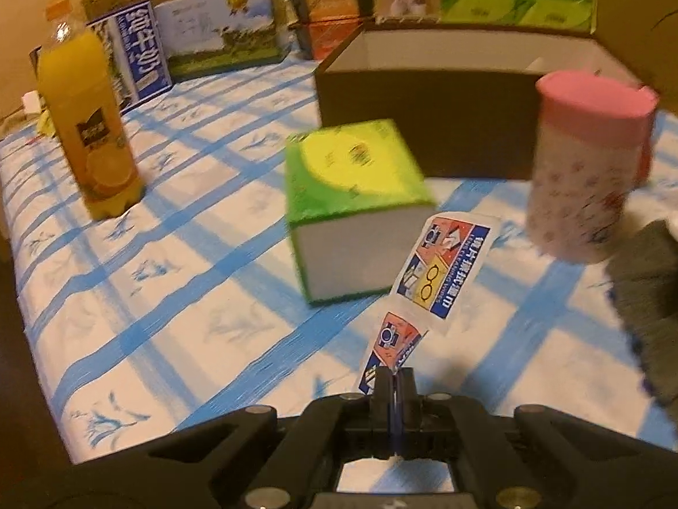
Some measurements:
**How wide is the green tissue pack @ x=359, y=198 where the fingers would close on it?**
9.5 cm.

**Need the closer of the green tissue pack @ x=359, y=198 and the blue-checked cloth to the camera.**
The green tissue pack.

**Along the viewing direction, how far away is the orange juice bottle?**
33.9 cm.

